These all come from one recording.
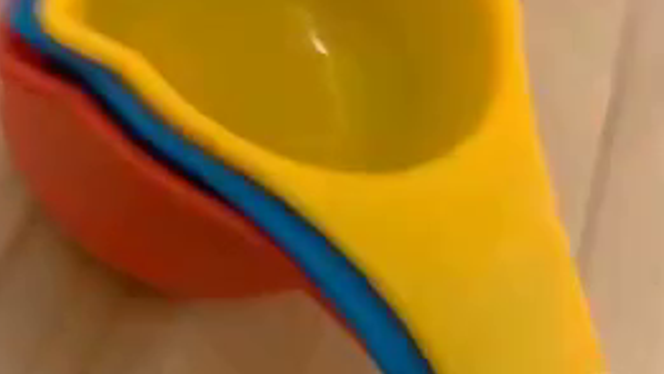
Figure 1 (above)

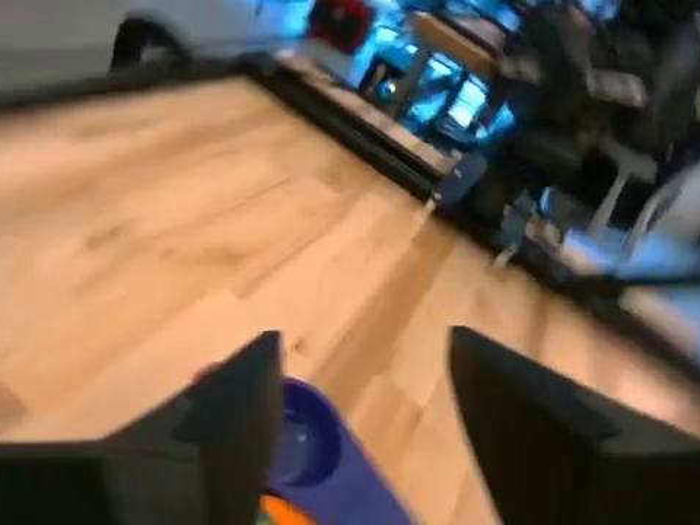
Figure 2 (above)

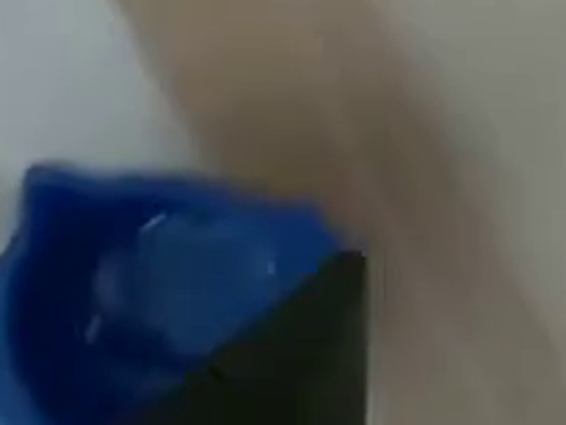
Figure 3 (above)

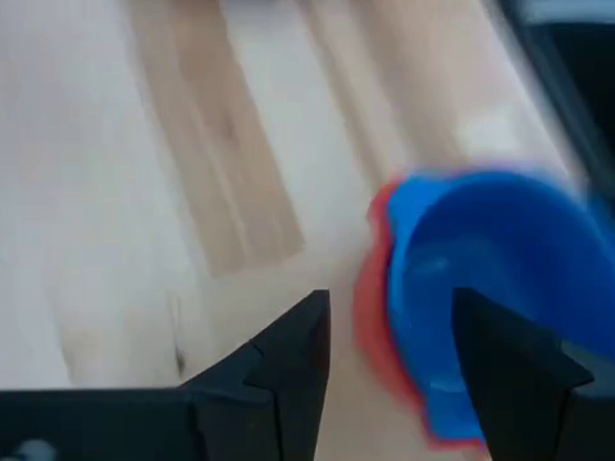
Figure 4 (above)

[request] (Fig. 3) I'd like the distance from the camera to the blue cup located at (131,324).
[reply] Around 15 cm.
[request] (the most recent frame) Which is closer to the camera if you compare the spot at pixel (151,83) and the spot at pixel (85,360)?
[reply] The spot at pixel (85,360).
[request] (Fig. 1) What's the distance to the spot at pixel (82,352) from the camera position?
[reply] Around 15 cm.
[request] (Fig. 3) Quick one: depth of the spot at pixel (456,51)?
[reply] Around 13 cm.
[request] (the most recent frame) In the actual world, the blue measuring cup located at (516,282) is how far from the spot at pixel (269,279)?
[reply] Around 10 cm.
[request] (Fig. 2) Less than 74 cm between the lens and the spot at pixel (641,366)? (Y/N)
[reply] Y.
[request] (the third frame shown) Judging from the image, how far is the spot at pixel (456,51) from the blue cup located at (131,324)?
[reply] Around 7 cm.
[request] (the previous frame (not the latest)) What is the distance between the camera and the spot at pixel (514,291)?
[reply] Around 14 cm.
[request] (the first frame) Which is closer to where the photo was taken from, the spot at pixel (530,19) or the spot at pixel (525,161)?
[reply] The spot at pixel (525,161).
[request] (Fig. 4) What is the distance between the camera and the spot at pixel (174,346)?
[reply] Around 15 cm.
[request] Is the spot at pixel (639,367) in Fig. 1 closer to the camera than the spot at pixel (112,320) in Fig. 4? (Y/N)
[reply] N.
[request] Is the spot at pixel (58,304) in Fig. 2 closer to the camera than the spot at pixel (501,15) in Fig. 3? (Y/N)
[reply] N.
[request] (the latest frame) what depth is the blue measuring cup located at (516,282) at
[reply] Around 16 cm.
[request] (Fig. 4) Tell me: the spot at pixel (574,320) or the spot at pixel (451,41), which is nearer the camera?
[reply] The spot at pixel (574,320).
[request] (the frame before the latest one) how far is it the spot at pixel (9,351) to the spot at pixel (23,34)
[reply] Around 5 cm.
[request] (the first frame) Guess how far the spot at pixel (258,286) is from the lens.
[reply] Around 15 cm.
